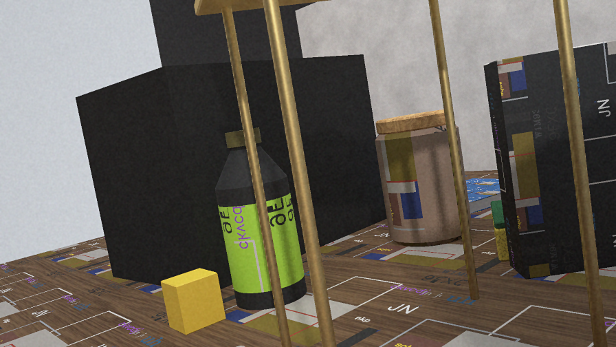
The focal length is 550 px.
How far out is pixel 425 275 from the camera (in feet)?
1.559

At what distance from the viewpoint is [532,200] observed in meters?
0.418

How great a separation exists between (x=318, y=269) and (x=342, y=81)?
47.1 cm

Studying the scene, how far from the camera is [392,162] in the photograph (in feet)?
1.851

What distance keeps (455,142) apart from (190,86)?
0.864 feet

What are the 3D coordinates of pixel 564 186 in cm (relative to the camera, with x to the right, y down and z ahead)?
(19.5, 1.0, 41.5)

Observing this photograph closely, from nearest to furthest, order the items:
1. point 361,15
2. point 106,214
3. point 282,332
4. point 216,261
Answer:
point 282,332 < point 216,261 < point 106,214 < point 361,15

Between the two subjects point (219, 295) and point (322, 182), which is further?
point (322, 182)

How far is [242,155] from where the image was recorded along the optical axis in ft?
1.511

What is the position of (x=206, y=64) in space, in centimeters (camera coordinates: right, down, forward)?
(-10.0, -10.7, 53.9)

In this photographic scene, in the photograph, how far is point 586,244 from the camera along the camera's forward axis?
27.9 cm

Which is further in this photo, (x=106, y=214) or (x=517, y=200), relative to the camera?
(x=106, y=214)

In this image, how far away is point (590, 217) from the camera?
0.277 m

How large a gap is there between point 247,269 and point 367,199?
0.286m

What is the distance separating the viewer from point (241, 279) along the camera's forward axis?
18.19 inches

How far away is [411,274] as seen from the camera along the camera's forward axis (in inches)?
19.11

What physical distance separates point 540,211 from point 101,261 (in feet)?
1.963
